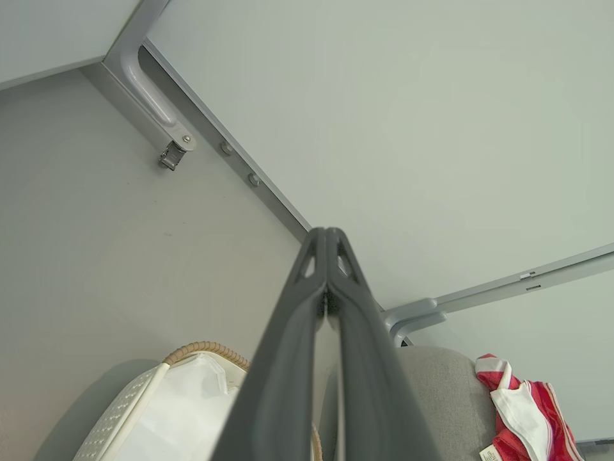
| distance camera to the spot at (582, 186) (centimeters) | 59.1 |
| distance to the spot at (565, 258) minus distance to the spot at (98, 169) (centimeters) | 22.9 |
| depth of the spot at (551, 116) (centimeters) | 53.9 |
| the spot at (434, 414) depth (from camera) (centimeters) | 51.6 |
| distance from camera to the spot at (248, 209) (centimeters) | 70.0 |
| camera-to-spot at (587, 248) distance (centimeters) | 66.5 |
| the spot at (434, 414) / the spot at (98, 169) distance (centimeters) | 66.7 |
